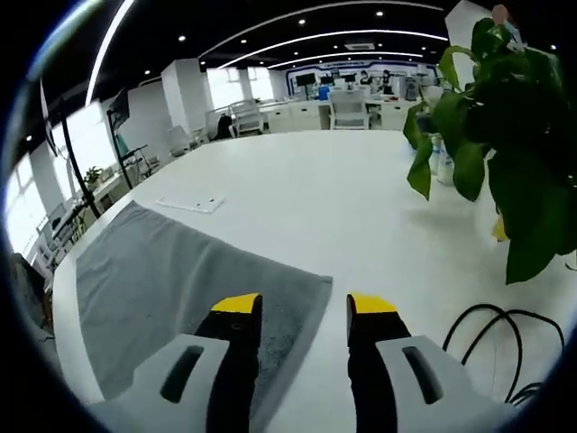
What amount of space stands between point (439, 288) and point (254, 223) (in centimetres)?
27.6

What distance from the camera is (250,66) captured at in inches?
198.17

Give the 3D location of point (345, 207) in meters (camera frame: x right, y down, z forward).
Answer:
(0.074, -0.006, 0.301)

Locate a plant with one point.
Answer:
(505, 135)

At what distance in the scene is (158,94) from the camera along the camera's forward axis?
3.239 metres

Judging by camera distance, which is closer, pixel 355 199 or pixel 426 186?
pixel 426 186

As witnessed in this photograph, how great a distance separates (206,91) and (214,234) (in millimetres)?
5772

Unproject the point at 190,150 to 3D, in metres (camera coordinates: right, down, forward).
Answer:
(-2.077, -1.162, 3.094)

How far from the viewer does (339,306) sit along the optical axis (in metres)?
0.168

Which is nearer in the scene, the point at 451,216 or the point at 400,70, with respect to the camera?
the point at 451,216

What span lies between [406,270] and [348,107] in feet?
7.780

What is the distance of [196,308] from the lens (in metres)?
0.180

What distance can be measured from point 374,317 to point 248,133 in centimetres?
295.2

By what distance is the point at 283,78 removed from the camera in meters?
5.755

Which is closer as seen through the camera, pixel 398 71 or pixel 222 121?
pixel 222 121

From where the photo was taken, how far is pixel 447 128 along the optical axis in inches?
5.92

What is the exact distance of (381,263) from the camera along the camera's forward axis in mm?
200

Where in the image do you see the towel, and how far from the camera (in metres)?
[180, 280], 0.218 metres

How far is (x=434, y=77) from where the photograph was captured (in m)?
3.706
